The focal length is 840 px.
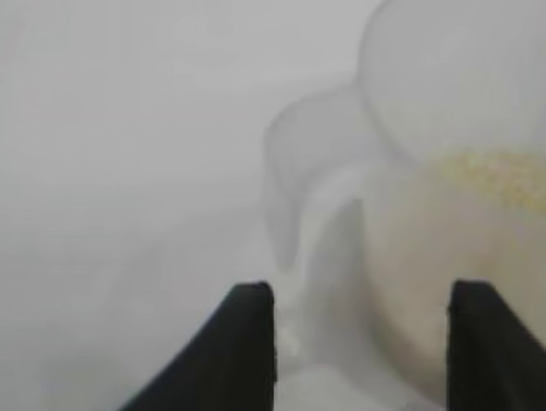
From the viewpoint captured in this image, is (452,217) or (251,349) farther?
(452,217)

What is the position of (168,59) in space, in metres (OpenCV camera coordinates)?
(-0.032, -0.045, 0.264)

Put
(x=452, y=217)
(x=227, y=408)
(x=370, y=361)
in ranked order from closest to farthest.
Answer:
(x=227, y=408)
(x=370, y=361)
(x=452, y=217)

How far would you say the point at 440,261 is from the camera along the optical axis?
21.2 centimetres

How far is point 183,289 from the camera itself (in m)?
0.21

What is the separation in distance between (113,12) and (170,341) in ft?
0.42

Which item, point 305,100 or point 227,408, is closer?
point 227,408

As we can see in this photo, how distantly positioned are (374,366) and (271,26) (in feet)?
0.42

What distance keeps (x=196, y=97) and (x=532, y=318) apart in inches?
4.59

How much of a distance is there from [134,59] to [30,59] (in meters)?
0.03

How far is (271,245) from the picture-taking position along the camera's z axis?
21.6 cm

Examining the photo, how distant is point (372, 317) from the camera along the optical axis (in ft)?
0.66

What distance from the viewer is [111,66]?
26.3 centimetres

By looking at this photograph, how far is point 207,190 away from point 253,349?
5.07 inches

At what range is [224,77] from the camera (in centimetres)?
25.9

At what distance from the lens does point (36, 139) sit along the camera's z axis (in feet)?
0.80

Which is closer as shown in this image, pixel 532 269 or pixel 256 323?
pixel 256 323

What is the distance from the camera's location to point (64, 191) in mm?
230

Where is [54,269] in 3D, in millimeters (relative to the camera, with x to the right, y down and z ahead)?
(-52, 15, 214)

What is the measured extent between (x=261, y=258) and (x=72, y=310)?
4.6 centimetres

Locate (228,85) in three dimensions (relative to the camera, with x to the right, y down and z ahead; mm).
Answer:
(-13, -36, 256)

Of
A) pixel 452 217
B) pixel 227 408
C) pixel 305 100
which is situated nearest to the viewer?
pixel 227 408

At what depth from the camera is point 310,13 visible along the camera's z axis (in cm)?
27.9
